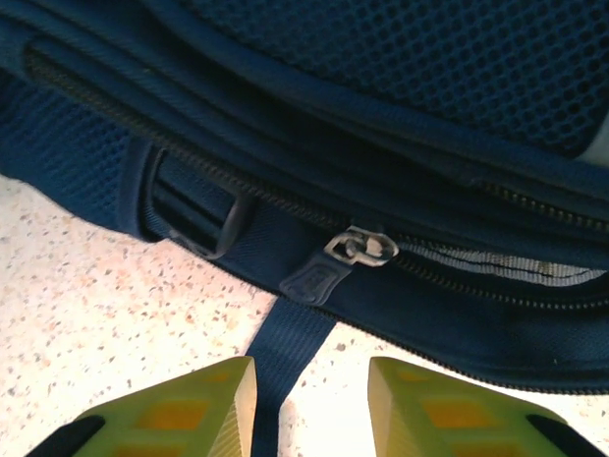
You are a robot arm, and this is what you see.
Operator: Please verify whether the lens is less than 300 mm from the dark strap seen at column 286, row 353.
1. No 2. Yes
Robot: 2.
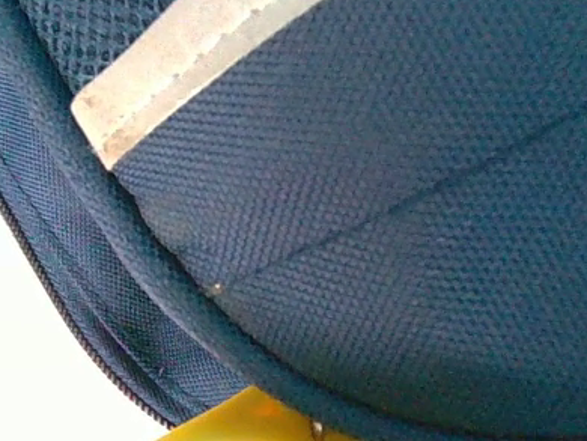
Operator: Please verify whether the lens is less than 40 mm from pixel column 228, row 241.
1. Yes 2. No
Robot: 2.
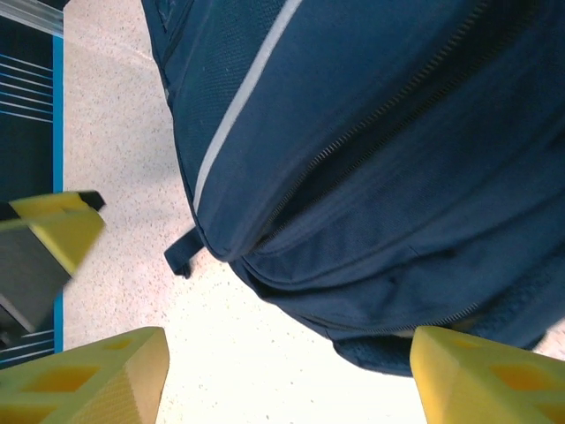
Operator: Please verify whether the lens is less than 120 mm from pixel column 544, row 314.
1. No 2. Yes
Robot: 1.
